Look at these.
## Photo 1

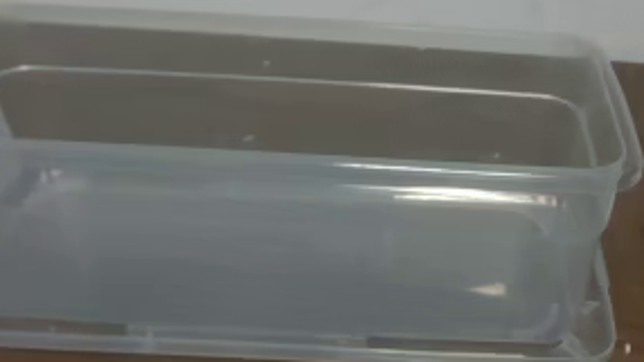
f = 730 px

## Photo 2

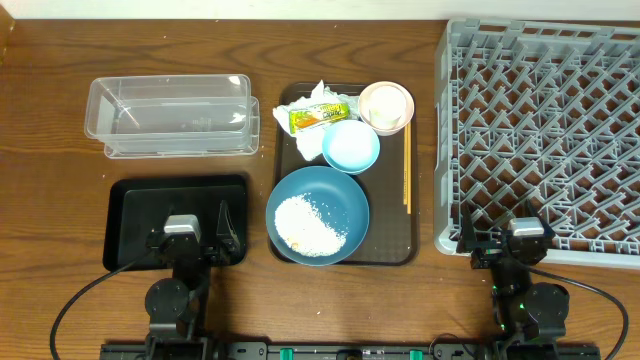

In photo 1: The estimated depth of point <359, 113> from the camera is 0.39 meters.
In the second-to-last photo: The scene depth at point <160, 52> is 0.39 meters.
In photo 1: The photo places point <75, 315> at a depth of 0.36 meters.
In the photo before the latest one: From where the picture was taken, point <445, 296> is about 0.32 meters away.
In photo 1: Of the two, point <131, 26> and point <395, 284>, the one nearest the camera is point <395, 284>.
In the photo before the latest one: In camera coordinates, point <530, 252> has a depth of 0.30 meters.
